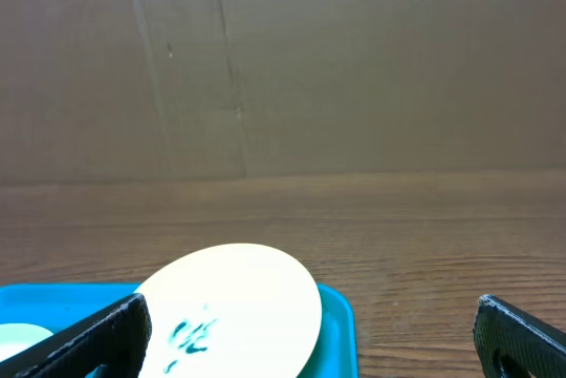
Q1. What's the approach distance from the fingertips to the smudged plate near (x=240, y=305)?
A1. 179 millimeters.

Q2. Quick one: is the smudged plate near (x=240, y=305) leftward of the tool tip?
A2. Yes.

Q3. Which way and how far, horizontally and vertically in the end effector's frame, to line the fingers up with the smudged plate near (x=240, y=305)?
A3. Left by 69 millimeters, down by 167 millimeters.

